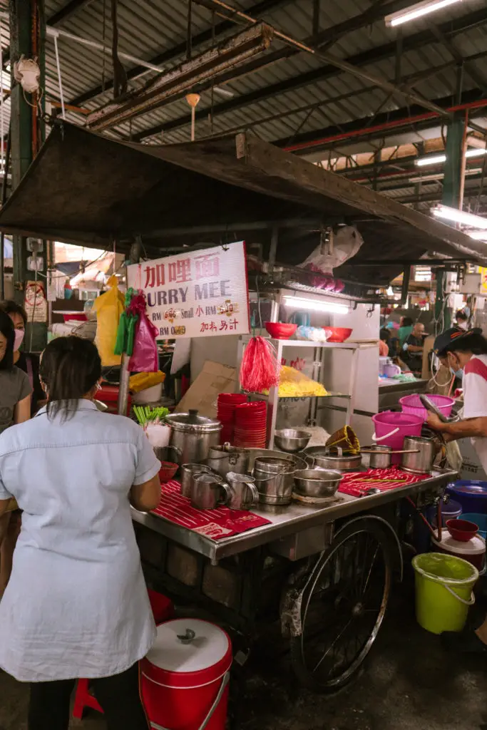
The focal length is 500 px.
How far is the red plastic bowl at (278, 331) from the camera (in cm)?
479.7
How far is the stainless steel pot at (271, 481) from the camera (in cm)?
297.9
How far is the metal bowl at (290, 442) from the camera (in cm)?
397.3
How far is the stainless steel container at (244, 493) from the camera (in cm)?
285.4
